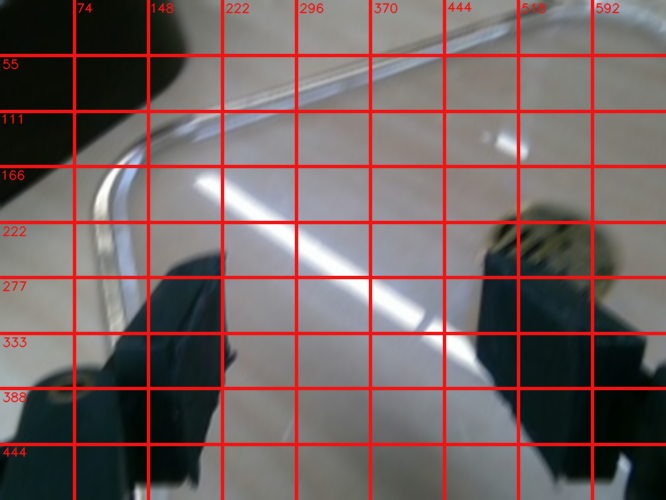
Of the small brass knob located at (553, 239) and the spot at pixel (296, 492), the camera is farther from the small brass knob located at (553, 239).
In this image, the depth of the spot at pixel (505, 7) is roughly 245 mm.
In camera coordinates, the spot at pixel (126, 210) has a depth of 191 mm.
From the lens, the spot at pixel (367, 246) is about 173 mm away.
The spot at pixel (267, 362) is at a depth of 152 mm.
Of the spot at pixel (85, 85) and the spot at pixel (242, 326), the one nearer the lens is the spot at pixel (242, 326).
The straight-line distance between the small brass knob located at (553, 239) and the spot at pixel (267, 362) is 103 mm.
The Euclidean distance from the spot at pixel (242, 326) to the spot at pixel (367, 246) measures 50 mm.
